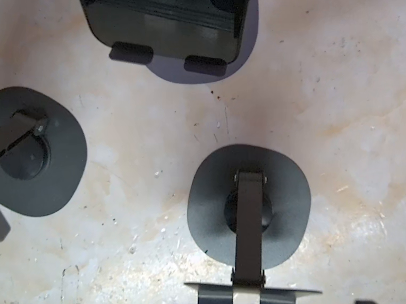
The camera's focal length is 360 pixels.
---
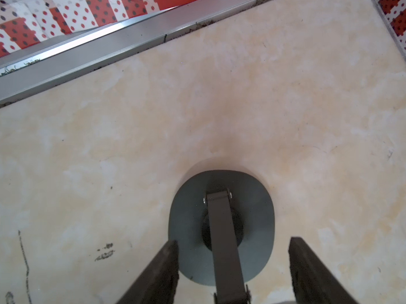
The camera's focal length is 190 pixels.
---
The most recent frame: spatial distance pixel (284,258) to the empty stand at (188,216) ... 8.2 centimetres
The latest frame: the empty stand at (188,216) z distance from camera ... 15.2 centimetres
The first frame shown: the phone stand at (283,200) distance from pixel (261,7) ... 11.9 centimetres
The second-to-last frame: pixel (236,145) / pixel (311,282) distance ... 10.5 centimetres
